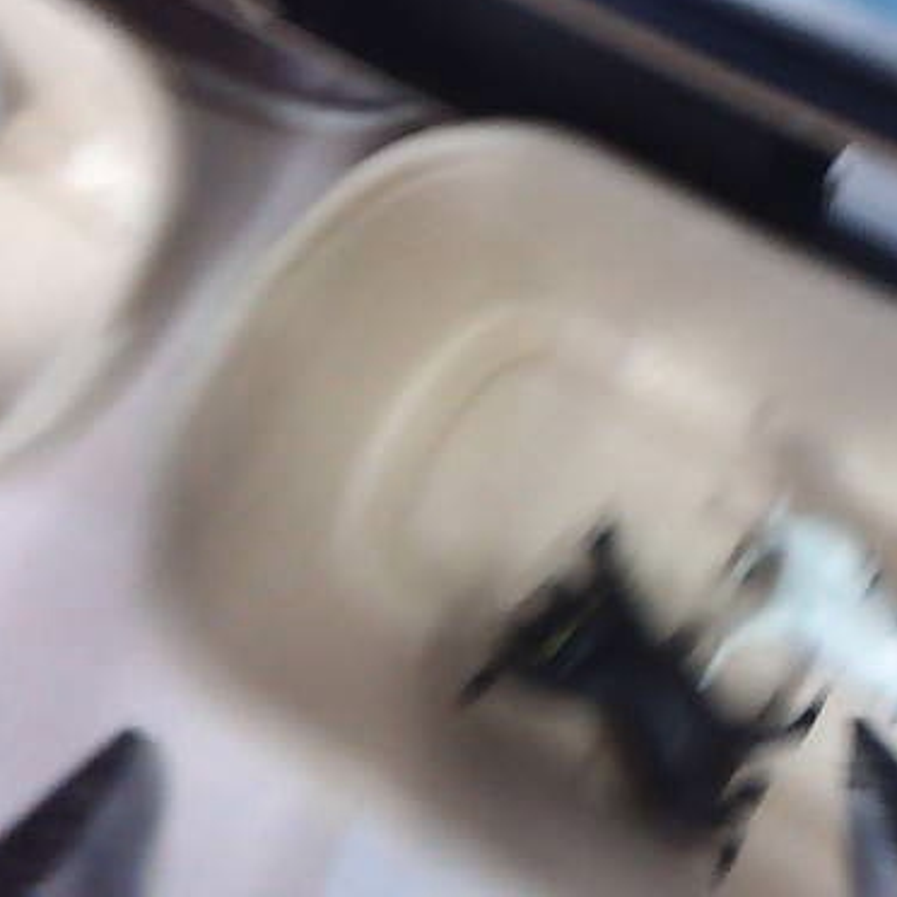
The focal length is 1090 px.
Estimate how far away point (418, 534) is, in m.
0.223
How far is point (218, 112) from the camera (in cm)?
25.7
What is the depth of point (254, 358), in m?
0.193
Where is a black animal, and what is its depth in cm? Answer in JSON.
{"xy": [587, 645], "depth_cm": 20.7}
